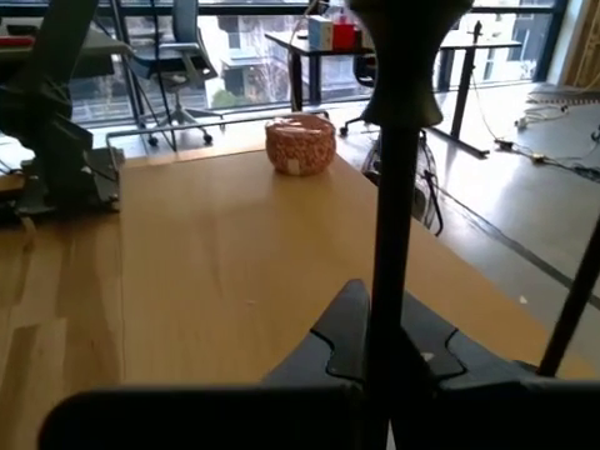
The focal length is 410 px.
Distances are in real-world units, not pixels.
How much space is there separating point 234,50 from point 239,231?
350.7 centimetres

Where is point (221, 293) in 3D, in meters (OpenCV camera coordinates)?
(-0.042, 0.037, 0.227)

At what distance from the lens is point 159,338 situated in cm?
20.0

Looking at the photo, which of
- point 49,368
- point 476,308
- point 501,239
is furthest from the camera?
point 501,239

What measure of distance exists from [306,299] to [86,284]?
1.114 ft

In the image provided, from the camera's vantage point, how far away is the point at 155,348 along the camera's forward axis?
7.66 inches

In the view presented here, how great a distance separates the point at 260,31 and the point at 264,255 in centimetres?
357.1

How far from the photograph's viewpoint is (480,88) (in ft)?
14.026

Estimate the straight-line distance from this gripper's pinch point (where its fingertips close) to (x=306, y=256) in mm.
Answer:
146

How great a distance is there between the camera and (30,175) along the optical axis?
66.1 cm

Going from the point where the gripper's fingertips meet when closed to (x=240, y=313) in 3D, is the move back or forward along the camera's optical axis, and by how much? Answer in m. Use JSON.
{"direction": "forward", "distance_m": 0.105}

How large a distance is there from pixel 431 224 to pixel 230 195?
6.033 feet

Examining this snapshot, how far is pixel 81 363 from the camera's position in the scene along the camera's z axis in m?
0.373

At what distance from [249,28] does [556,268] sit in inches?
114.90

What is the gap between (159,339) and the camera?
0.199 m

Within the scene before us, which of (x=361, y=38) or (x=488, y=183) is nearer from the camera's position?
(x=361, y=38)

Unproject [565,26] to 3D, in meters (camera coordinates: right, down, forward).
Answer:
(3.090, -2.310, 4.393)

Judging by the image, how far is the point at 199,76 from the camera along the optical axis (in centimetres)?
301.6

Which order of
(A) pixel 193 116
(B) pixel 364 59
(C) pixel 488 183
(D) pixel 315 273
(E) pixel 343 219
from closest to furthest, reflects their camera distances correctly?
(D) pixel 315 273, (E) pixel 343 219, (C) pixel 488 183, (B) pixel 364 59, (A) pixel 193 116

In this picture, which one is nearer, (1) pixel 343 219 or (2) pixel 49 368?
(1) pixel 343 219

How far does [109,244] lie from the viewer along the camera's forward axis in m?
0.530

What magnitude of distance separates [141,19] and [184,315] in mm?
3525

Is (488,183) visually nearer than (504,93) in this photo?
Yes

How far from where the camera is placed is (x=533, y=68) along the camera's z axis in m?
4.517

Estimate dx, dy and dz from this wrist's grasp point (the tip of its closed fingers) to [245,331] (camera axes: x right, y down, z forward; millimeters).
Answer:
(-47, 34, 94)

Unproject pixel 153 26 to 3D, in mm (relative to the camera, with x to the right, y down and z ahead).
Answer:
(-1118, -1521, 3195)

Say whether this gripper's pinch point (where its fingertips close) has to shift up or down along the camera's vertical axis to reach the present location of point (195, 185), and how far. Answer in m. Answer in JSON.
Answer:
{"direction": "up", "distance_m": 0.050}
